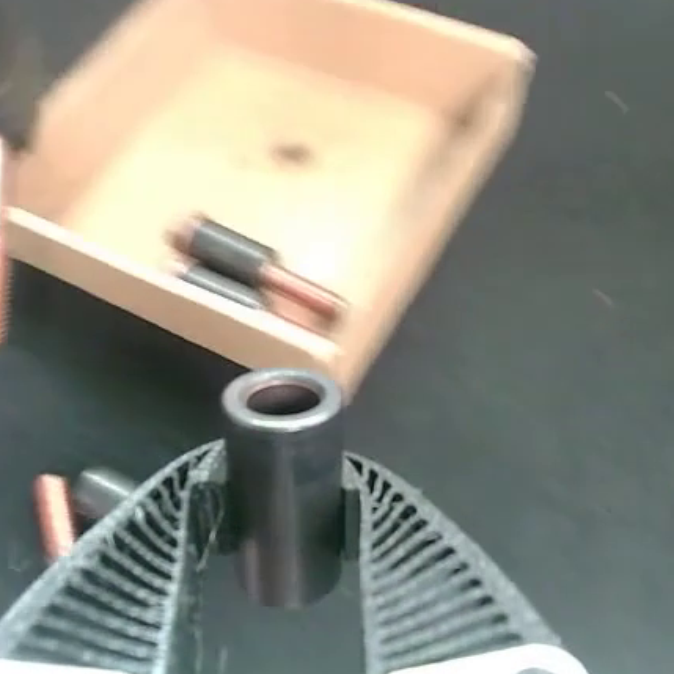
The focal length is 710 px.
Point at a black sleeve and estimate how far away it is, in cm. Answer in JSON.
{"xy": [280, 481], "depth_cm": 11.5}
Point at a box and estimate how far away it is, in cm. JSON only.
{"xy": [280, 153], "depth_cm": 30.8}
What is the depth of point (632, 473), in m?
0.233
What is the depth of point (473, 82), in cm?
29.5
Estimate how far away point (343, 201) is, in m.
0.294
